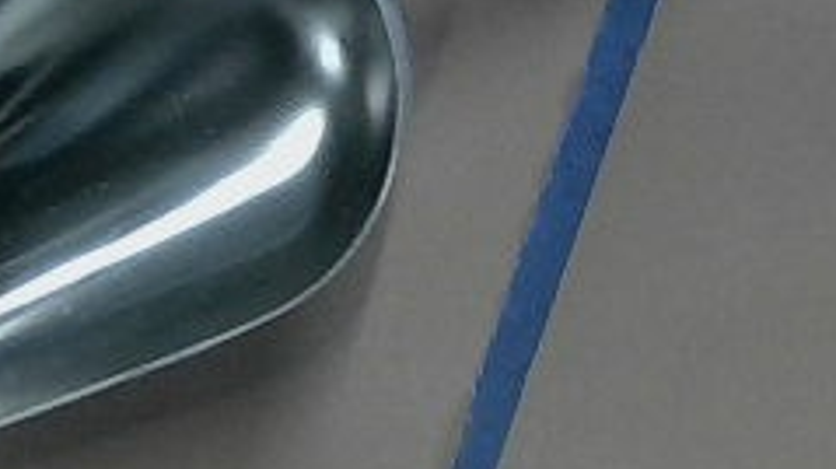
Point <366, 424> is 0.000 m above the work surface.
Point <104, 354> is 0.025 m above the work surface.
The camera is 0.334 m above the work surface.
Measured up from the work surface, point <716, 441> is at 0.000 m.
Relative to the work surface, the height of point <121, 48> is 0.031 m.
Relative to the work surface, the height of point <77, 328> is 0.024 m.
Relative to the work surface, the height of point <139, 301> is 0.026 m.
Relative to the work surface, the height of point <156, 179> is 0.027 m.
